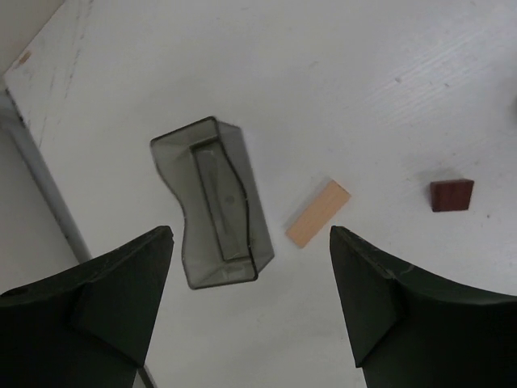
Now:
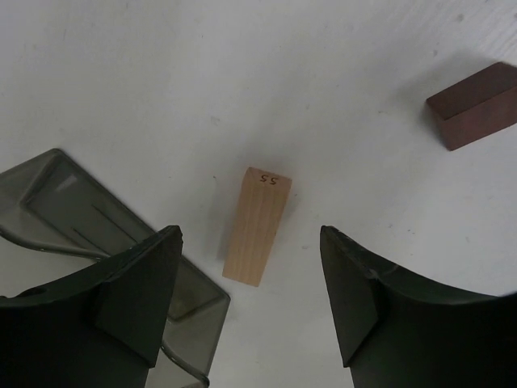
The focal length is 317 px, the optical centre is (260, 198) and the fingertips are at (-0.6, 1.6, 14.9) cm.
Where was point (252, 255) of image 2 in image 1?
[311, 226]
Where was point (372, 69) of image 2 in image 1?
[412, 159]
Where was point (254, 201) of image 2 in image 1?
[328, 196]
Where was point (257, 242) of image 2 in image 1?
[318, 219]
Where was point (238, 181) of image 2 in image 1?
[323, 184]
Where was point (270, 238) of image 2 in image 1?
[326, 220]
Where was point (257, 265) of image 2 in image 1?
[309, 234]
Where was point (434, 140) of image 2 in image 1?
[427, 204]
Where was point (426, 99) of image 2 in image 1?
[430, 182]
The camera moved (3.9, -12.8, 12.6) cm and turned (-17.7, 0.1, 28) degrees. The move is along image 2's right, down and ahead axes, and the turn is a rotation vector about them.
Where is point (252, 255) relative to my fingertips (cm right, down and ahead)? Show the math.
Match in image 1: (311, 226)
Lens distortion: small
Without the rotation = (311, 226) rotated by (17.7, -0.1, -28) degrees = (295, 102)
Shift in y = 102 - 255 = -153 px
Pixels from centre = 102 - 198 = -96 px
Depth = (focal length * move down - pixels from centre * move ahead) / shift = (317 * (-12.8) - (-96) * 12.6) / (-153) = (-4057.6 - (-1209.6)) / (-153) = -2848 / (-153) = 18.6 cm
Right of the camera = (x - centre x) * depth / focal length = (252 - 260) * 18.6 / 317 = -0.5 cm
Down from the camera = (y - centre y) * depth / focal length = (255 - 198) * 18.6 / 317 = 3.3 cm
Offset = (right, down, depth) - fingertips = (-0.5, 3.3, 18.6) - (-0.6, 1.6, 14.9) = (0.1, 1.7, 3.7) cm
Would the fingertips close on that exact spot? no
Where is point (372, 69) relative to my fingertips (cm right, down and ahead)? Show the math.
Match in image 1: (412, 159)
Lens distortion: small
Without the rotation = (412, 159) rotated by (17.7, -0.1, -28) degrees = (365, -23)
Shift in y = -23 - 69 = -92 px
Pixels from centre = -23 - 198 = -221 px
Depth = (focal length * move down - pixels from centre * move ahead) / shift = (317 * (-12.8) - (-221) * 12.6) / (-92) = (-4057.6 - (-2784.6)) / (-92) = -1273 / (-92) = 13.8 cm
Right of the camera = (x - centre x) * depth / focal length = (372 - 260) * 13.8 / 317 = 4.9 cm
Down from the camera = (y - centre y) * depth / focal length = (69 - 198) * 13.8 / 317 = -5.6 cm
Offset = (right, down, depth) - fingertips = (4.9, -5.6, 13.8) - (-0.6, 1.6, 14.9) = (5.5, -7.2, -1.1) cm
Would the fingertips close on that exact spot? no
